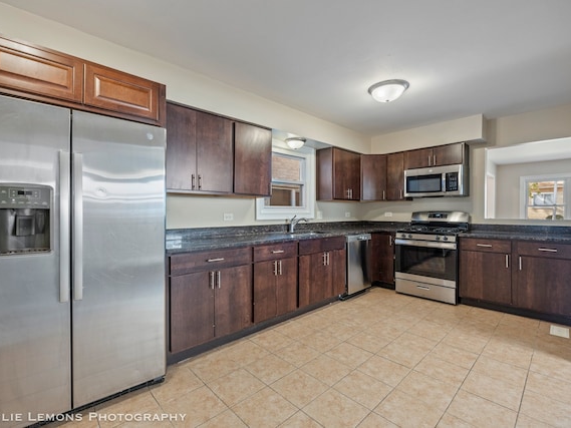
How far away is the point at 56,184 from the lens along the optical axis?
5.23 feet

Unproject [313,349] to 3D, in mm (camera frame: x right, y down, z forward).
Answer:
(249, 1210, 2514)

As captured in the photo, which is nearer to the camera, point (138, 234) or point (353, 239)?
point (138, 234)

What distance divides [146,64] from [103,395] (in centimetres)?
252

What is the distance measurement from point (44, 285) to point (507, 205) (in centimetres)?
773

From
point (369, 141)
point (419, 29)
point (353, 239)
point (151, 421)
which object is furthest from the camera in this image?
point (369, 141)

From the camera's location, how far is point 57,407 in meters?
1.62

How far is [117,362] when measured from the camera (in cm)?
182

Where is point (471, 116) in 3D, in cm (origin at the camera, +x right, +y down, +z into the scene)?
(251, -132, 384)

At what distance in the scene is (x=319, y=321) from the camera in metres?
3.14

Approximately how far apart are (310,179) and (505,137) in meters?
2.71

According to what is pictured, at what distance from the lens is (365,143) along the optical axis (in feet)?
16.1

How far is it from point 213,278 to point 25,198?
1.37 metres

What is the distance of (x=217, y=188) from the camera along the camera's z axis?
9.27 feet

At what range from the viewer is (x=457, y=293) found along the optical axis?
3.69 m

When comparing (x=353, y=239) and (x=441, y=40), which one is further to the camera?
(x=353, y=239)

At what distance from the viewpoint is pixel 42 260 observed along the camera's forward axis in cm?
156

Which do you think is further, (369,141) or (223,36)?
(369,141)

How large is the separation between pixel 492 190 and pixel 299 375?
18.5ft

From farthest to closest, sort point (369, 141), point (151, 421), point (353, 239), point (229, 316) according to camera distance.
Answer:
1. point (369, 141)
2. point (353, 239)
3. point (229, 316)
4. point (151, 421)

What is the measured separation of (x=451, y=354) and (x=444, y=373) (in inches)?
14.3

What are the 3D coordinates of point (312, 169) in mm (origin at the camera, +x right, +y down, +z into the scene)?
(415, -681, 4352)

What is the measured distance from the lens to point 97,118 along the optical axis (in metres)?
1.75
